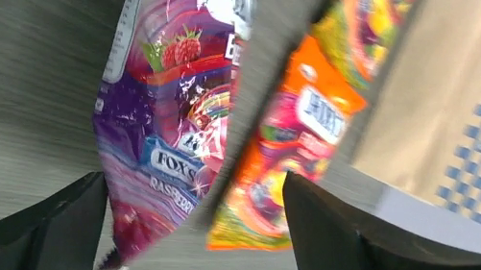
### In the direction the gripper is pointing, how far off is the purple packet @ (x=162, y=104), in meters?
Roughly 0.011 metres.

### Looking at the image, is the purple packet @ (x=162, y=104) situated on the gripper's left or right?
The answer is left.

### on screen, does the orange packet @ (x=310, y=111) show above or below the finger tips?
The orange packet @ (x=310, y=111) appears above the finger tips in the 2D image.

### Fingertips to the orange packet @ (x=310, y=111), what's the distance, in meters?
The gap is 0.192 metres.

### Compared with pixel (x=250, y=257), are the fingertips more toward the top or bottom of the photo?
The fingertips are nearer the top of the photo than pixel (x=250, y=257).

